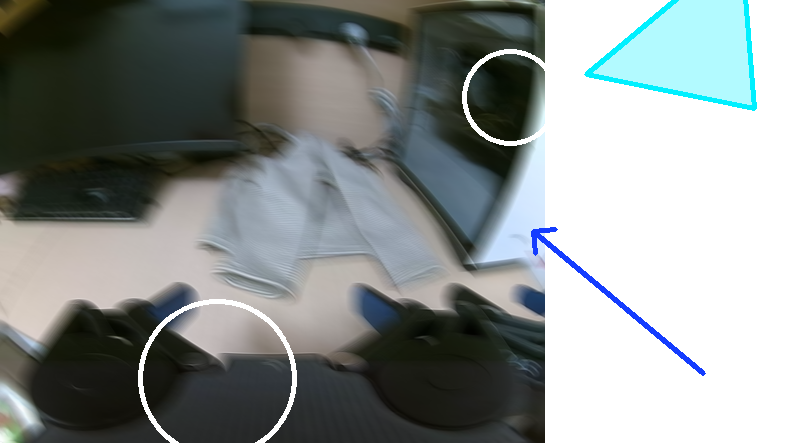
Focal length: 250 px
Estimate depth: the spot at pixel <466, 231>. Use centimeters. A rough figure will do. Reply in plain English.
Roughly 33 cm from the viewpoint.
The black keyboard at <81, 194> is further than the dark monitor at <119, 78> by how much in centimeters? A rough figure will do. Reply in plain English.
Approximately 6 cm.
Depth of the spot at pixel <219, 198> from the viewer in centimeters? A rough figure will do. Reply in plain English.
44 cm or so.
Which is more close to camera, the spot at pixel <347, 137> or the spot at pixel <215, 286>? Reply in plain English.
The closer one is the spot at pixel <215, 286>.
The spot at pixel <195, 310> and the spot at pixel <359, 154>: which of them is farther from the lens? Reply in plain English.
The spot at pixel <359, 154>, I'd say.
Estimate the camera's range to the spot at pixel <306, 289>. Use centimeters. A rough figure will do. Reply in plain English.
The camera is 31 cm from the spot at pixel <306, 289>.
